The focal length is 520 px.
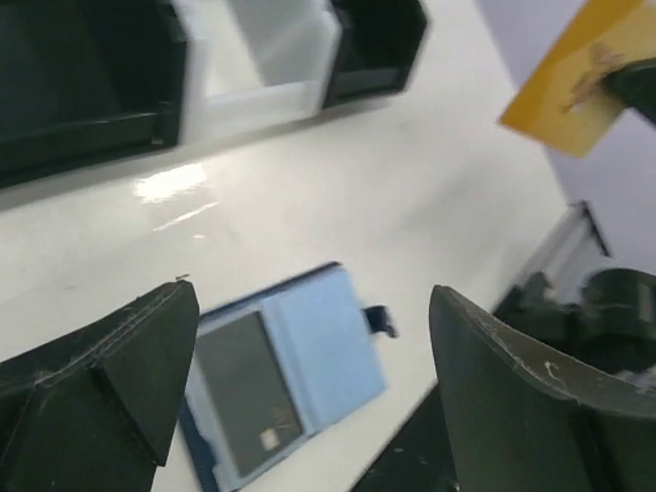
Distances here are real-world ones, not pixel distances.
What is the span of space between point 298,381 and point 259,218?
0.373 ft

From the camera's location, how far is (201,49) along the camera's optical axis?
0.878 feet

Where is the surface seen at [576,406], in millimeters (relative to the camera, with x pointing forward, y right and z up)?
(63, 31, -20)

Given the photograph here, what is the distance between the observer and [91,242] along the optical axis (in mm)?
283

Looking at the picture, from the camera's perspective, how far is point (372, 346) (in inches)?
14.90

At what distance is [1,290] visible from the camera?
250 mm

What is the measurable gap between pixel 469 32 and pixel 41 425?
0.671 m

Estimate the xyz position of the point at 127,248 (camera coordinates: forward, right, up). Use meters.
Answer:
(0.295, -0.115, -0.001)

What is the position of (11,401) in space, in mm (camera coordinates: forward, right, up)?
(64, -40, -19)

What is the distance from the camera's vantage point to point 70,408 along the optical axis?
0.257 feet

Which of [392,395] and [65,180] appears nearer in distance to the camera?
[65,180]

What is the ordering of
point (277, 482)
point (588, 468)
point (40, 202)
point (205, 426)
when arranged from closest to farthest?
1. point (588, 468)
2. point (40, 202)
3. point (205, 426)
4. point (277, 482)

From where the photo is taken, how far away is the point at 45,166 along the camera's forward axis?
24.3cm

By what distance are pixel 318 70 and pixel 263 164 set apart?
0.251 ft

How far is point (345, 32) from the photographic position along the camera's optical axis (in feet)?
1.141

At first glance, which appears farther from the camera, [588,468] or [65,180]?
[65,180]

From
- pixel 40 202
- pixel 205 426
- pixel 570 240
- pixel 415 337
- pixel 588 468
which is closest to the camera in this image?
pixel 588 468

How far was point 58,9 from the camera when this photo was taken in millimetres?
294

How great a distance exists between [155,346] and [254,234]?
0.244 meters

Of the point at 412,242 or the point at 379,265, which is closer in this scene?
the point at 379,265

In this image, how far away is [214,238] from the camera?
0.333 m

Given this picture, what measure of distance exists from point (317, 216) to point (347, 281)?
0.189ft

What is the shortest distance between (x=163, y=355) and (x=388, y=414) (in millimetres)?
311
